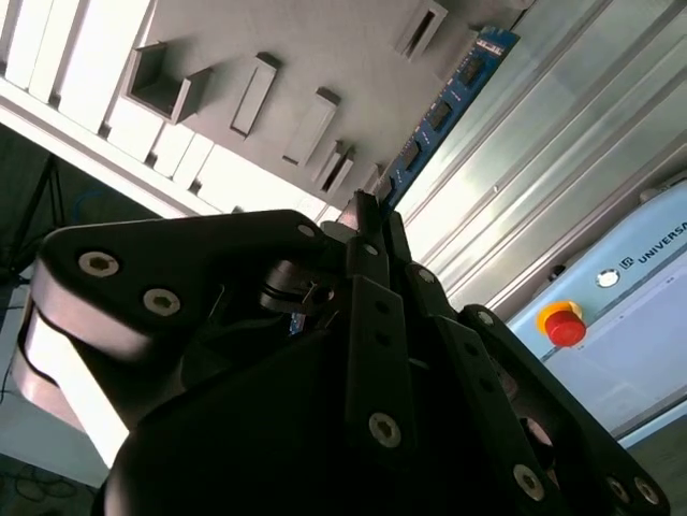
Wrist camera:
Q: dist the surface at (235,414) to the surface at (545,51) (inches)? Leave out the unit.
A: 12.3
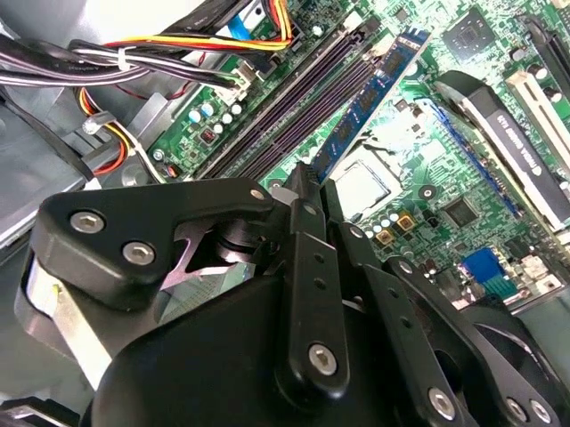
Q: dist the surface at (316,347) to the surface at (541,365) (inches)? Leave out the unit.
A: 7.1
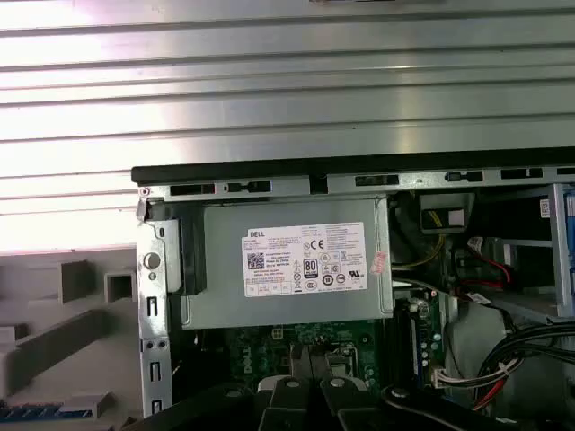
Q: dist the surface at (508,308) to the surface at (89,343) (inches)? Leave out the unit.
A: 14.8
